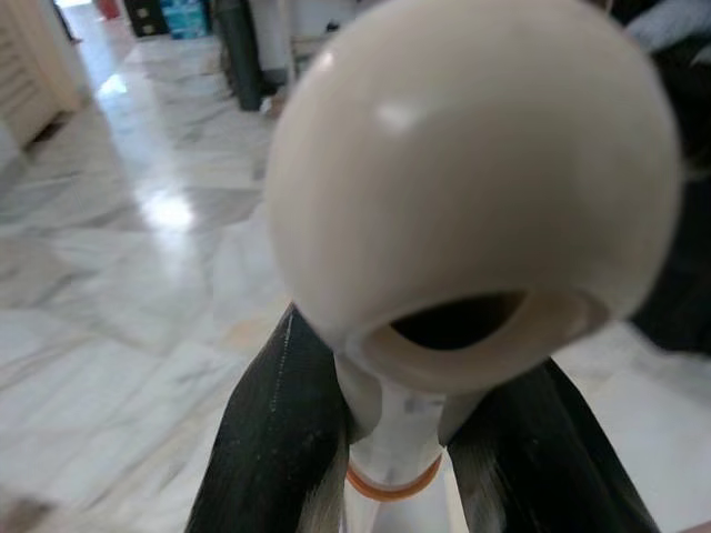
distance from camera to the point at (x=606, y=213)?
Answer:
4.9 centimeters, roughly.
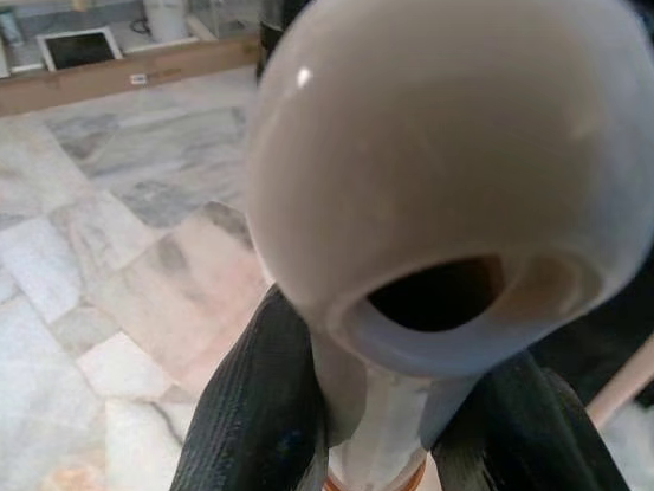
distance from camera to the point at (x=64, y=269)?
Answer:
110.7 centimeters, roughly.
